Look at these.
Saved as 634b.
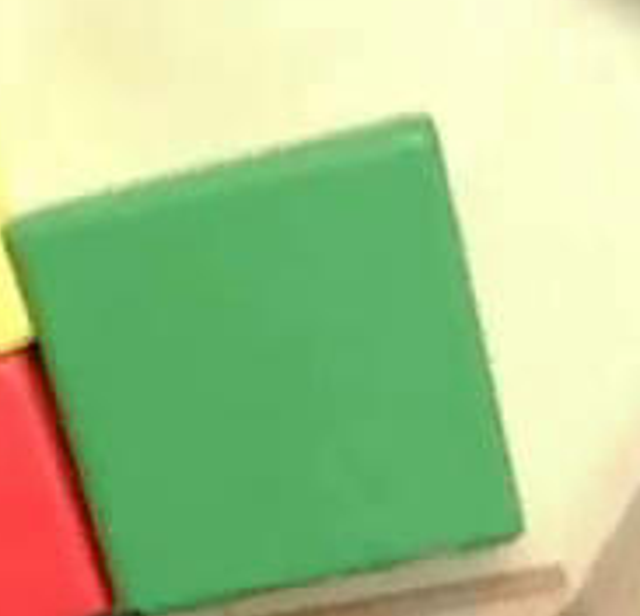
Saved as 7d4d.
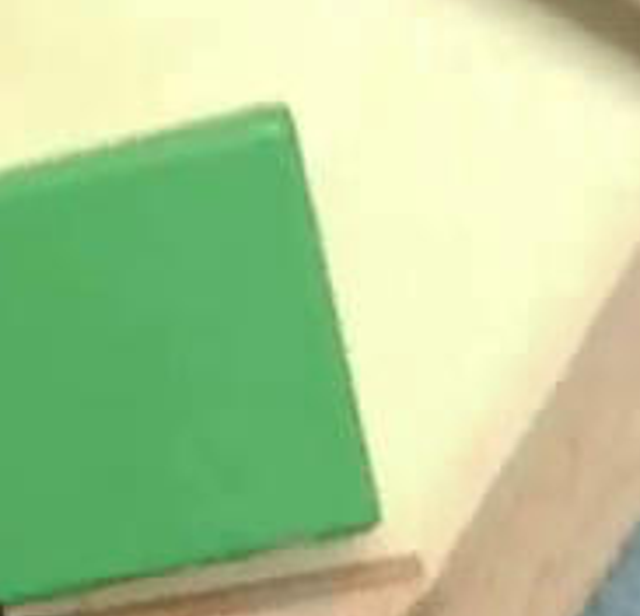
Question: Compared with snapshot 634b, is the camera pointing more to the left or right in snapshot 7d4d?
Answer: right

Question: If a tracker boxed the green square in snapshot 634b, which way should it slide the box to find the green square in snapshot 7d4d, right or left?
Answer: left

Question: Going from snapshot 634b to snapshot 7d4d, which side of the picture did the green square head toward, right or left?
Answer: left

